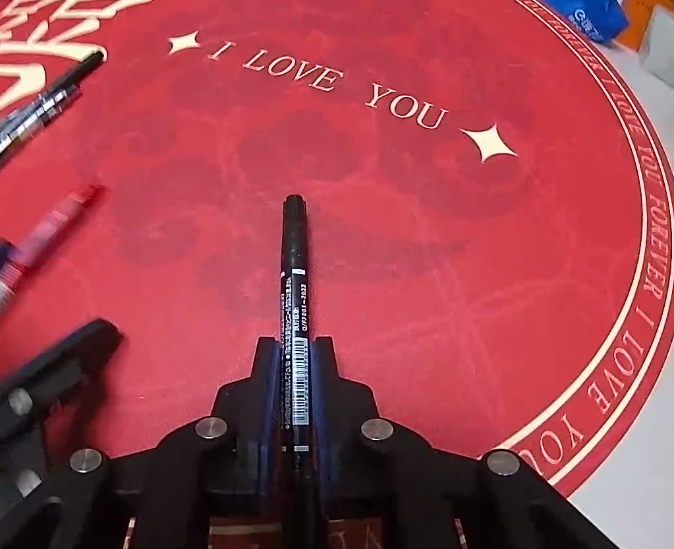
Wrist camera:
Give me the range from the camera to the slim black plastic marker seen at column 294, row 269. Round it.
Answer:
approx. 14 cm
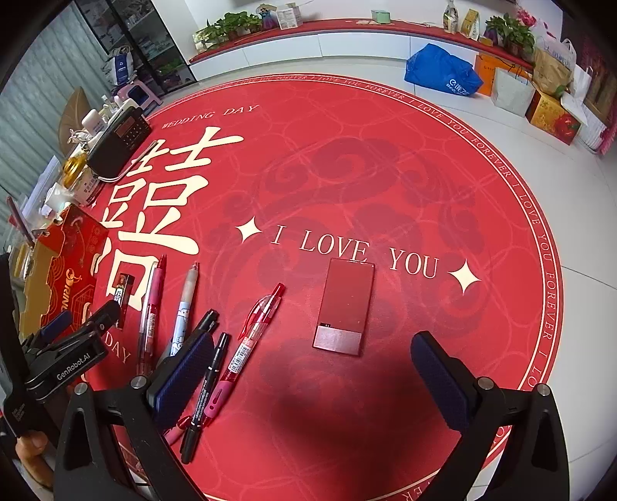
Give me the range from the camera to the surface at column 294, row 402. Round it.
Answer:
approx. 15 cm
